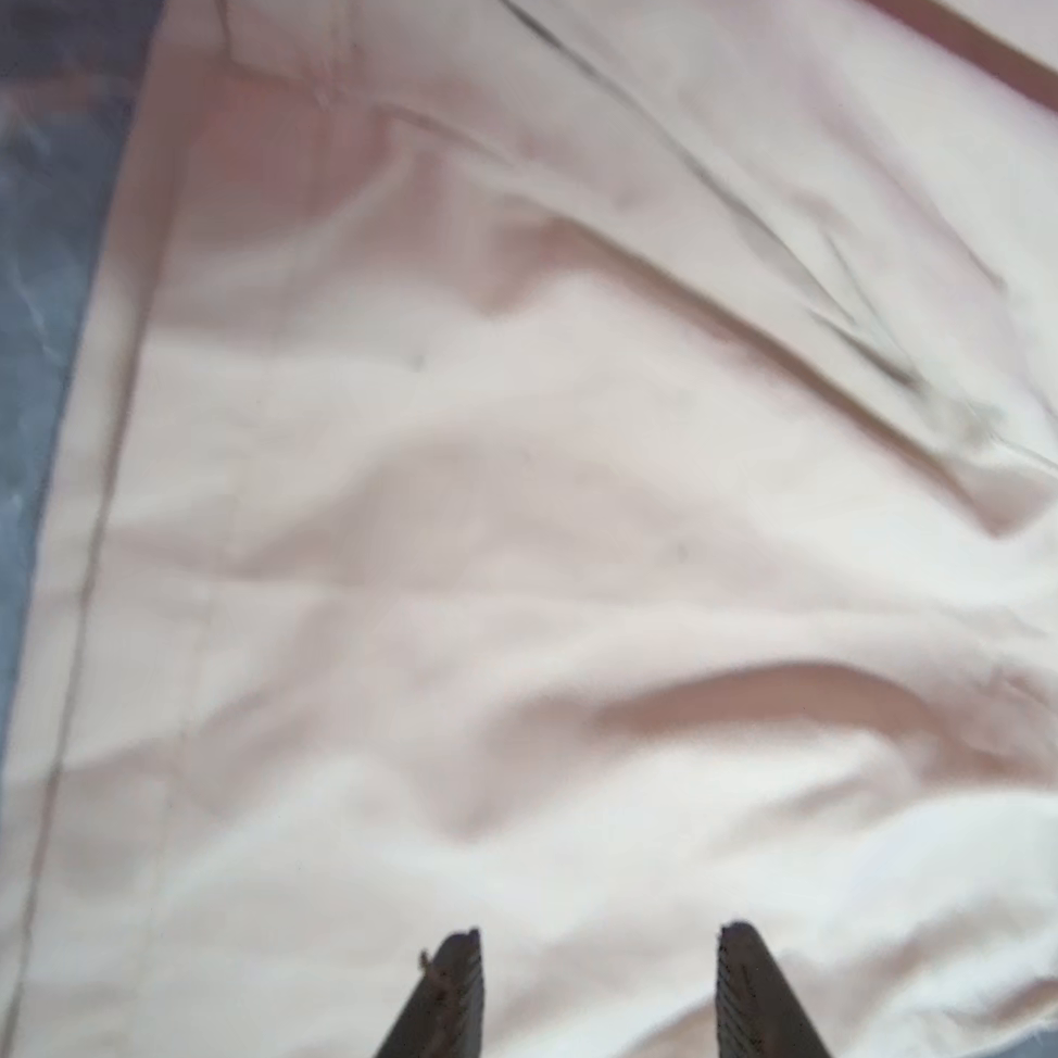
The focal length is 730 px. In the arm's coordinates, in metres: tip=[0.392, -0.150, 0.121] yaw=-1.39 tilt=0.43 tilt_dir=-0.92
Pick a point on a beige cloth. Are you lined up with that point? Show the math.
Beige cloth: at (800, 357)
Where the gripper would land: (432, 643)
Error right in the image ≈ 0.110 m
Error up in the image ≈ 0.067 m
Image right, in the arm's axes = (cos(yaw), sin(yaw)) = (cos(-1.39), sin(-1.39)) = (0.180, -0.984)
Image up, in the arm's axes = (-sin(yaw), cos(yaw)) = (0.984, 0.180)
Move = error right * image right + error up * image up = 0.110 * (0.180, -0.984) + 0.067 * (0.984, 0.180) = (0.086, -0.096) m
New position = tip + move = (0.392, -0.150) + (0.086, -0.096) = (0.478, -0.246) m
Distance to move = sqrt(0.086^2 + (-0.096)^2) = 0.129 m
Lined up (within 0.02 m)? 0.129 >= 0.02, so no
